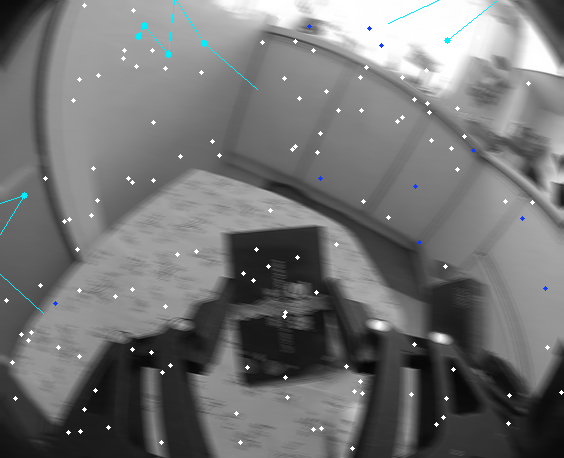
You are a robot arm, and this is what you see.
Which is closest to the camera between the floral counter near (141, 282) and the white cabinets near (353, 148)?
the floral counter
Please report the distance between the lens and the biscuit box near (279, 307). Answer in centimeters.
about 11.4 cm
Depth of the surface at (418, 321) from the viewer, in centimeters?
about 78.1 cm
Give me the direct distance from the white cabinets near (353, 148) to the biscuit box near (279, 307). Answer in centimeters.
about 97.0 cm
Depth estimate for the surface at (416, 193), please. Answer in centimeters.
about 95.1 cm
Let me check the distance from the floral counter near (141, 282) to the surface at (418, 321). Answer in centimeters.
about 103.4 cm
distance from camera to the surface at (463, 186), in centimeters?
about 83.5 cm
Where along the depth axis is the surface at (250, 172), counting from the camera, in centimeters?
about 115.9 cm
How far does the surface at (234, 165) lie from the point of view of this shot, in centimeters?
about 115.3 cm
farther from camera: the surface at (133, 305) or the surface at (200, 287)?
the surface at (200, 287)
